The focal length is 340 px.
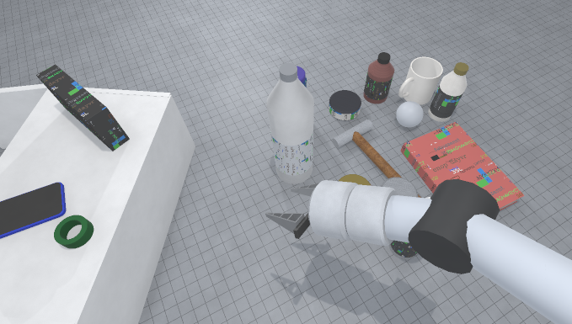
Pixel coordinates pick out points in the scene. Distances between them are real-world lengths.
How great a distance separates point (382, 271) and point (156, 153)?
0.505 metres

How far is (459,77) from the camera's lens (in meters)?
0.766

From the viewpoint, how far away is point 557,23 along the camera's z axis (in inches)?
42.33

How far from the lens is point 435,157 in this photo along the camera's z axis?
2.559ft

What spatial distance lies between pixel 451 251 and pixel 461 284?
0.393m

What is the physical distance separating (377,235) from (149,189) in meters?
0.455

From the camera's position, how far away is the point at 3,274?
0.533 metres

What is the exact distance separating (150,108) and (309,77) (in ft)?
1.540

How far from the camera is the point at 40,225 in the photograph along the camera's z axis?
0.575 meters

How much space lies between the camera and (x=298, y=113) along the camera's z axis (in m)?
0.600

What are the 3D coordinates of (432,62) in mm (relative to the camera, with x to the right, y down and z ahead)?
(388, -263, 876)

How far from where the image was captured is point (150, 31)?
114.0 centimetres

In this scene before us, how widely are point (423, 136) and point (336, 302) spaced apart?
44.2cm

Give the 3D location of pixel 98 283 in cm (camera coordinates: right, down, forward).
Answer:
(-28.1, 18.3, 53.0)

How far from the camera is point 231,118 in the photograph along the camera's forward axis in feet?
3.016

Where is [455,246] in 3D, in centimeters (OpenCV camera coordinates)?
(16.8, 8.3, 32.7)

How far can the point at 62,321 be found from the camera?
1.612 feet
